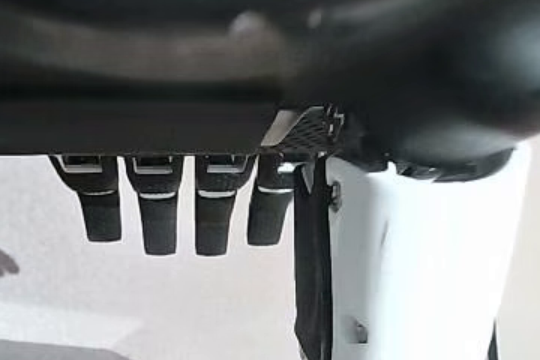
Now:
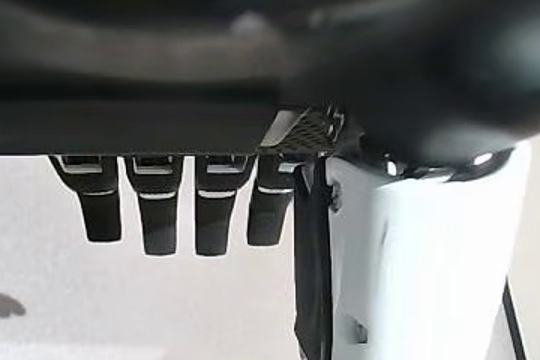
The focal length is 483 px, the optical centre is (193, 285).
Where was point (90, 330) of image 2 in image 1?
[63, 293]
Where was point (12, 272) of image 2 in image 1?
out of view
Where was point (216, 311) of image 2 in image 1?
[197, 285]
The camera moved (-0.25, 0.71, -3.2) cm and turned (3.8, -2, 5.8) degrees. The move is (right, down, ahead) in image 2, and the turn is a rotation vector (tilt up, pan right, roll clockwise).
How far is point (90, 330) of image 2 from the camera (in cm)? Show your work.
Match in image 1: (63, 293)
Lens distortion: small
Without the rotation = (63, 293) rotated by (-3.8, 2, -5.8) degrees = (83, 337)
Disparity in x = 83 - 90 = -7 px, too small to triangulate
Estimated depth ≈ 69.9 cm
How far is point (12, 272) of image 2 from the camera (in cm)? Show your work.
Match in image 1: out of view, so can't triangulate
Estimated depth ≈ 64.4 cm
